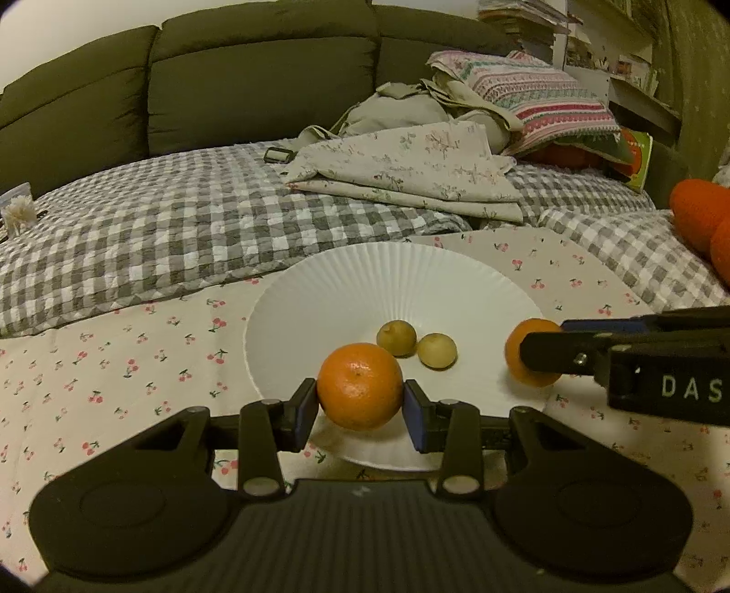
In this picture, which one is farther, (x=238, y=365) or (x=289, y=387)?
(x=238, y=365)

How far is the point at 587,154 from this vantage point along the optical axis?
22.11 inches

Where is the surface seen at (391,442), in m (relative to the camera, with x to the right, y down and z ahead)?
(0.016, 0.072, 0.170)

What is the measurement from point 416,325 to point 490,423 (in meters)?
0.182

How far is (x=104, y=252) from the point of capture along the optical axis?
288 mm

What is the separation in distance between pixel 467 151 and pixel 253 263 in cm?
37.8

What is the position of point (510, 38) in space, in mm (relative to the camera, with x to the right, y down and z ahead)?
(511, -914, 802)

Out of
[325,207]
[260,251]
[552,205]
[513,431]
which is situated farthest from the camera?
[552,205]

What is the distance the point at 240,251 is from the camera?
12.67 inches

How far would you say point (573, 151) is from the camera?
55.2 centimetres

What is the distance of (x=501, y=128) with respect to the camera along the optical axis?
1.624 feet

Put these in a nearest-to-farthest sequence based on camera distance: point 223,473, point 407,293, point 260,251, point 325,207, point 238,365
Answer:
point 223,473 < point 238,365 < point 407,293 < point 260,251 < point 325,207

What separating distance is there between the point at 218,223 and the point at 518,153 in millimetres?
519

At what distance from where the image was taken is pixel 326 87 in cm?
68.2

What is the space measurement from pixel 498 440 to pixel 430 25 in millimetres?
1065

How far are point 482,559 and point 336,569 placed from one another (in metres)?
0.023

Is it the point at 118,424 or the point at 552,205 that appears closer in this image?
the point at 118,424

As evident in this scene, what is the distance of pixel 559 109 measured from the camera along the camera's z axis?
1.547 ft

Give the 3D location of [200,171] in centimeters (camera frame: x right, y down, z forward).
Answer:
(-26.9, -22.7, 49.3)

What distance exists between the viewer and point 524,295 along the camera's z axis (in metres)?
0.250

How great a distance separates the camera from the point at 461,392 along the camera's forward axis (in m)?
0.216

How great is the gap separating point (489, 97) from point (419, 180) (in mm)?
300

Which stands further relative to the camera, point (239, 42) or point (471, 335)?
point (239, 42)
